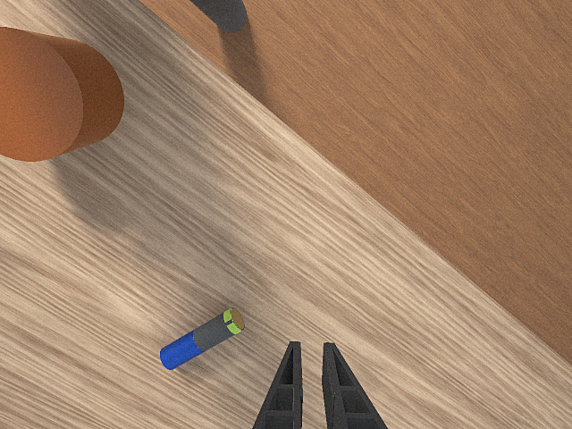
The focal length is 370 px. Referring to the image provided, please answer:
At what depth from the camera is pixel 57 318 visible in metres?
0.283

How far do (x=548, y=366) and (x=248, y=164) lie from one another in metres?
0.296

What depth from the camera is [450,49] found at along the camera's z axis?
1.076m

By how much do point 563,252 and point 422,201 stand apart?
556 millimetres

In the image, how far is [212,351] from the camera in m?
0.296

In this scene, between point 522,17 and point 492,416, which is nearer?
point 492,416

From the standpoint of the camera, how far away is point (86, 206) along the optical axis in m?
0.253

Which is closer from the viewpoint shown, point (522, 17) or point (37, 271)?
point (37, 271)

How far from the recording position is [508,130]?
3.802ft

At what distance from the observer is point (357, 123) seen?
114.1 centimetres

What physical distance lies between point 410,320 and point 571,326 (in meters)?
1.533

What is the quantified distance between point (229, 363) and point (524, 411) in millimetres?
260

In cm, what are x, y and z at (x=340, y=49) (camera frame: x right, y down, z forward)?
(15.4, -47.1, 106.9)

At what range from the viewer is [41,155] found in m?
0.189

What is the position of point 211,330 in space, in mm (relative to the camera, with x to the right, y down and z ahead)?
(-54, 83, 270)

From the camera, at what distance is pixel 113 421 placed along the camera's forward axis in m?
0.318

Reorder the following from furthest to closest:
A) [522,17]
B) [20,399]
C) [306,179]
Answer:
[522,17], [20,399], [306,179]
